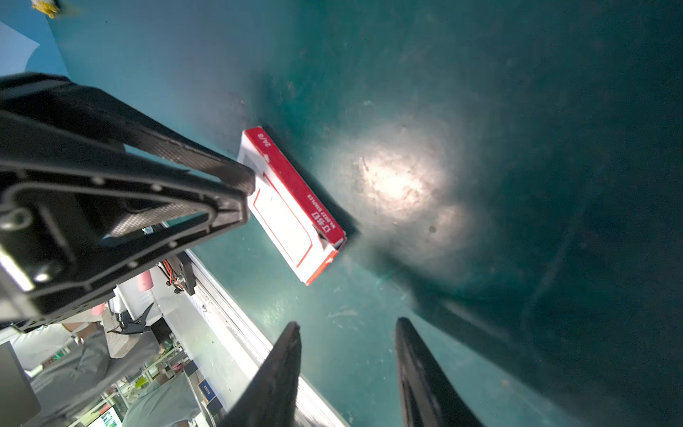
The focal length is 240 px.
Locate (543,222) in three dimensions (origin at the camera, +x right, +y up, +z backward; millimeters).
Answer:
(52, -7, -63)

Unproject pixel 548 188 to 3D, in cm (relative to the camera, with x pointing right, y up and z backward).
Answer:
(5.1, 0.2, -6.0)

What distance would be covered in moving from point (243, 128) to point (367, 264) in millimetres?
97

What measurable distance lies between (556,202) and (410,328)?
0.186 feet

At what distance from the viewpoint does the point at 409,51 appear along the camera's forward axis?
7.0 centimetres

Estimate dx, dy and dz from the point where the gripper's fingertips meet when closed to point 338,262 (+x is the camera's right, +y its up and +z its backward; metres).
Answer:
(-0.001, 0.019, -0.027)

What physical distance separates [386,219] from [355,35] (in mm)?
61

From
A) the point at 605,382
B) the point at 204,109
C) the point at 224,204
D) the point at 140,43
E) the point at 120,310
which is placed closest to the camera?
the point at 605,382

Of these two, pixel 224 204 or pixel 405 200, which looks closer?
pixel 405 200

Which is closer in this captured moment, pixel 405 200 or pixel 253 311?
pixel 405 200

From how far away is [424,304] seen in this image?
96 millimetres

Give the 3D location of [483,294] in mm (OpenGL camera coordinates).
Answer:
(47, -31, -80)

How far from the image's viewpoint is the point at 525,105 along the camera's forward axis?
0.190 ft

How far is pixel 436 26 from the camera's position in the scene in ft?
0.21

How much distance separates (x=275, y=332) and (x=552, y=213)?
0.22 metres

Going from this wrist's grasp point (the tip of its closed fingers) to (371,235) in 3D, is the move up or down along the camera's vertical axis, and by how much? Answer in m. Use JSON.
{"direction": "up", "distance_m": 0.035}

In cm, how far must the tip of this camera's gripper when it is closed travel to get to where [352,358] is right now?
6.6

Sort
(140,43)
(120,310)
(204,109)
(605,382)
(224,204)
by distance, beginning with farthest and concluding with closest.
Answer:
(120,310), (140,43), (204,109), (224,204), (605,382)

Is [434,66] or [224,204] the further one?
[224,204]

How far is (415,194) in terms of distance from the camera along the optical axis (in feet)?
0.27

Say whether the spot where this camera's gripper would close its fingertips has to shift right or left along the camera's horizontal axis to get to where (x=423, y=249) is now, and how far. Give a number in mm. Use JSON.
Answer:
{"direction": "right", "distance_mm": 30}

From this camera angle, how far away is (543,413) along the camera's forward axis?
3.20 inches

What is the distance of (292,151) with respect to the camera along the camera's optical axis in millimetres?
115

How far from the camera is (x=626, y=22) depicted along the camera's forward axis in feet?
0.15

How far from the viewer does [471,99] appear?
64mm

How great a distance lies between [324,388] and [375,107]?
0.20 metres
